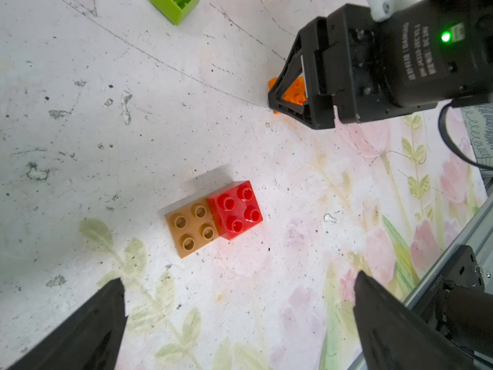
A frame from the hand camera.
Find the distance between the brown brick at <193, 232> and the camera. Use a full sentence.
The brown brick at <193, 232> sits 0.181 m from the camera.

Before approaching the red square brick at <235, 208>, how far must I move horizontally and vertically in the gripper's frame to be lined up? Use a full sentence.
Aligning the claw with the red square brick at <235, 208> in the tool frame takes 0.004 m left and 0.025 m down.

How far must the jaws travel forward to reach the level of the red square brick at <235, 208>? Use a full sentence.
In the pointing direction, the distance still to close between the jaws and the red square brick at <235, 208> is 0.081 m.

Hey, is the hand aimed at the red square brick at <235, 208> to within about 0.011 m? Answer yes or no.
No

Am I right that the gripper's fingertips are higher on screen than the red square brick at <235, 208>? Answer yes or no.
No.

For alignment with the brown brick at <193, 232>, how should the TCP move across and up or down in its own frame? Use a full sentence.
The alignment correction needed for the brown brick at <193, 232> in the tool frame is 0.036 m left and 0.042 m down.

